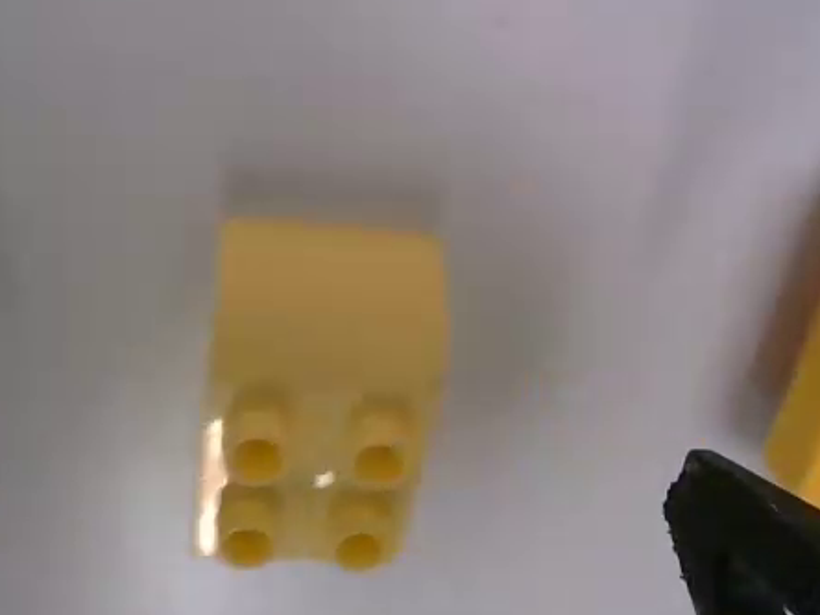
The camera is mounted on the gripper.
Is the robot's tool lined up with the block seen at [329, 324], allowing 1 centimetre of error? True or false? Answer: false
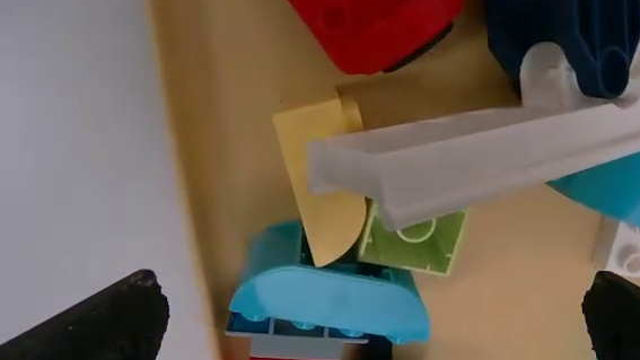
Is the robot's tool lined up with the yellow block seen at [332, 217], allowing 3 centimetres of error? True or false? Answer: true
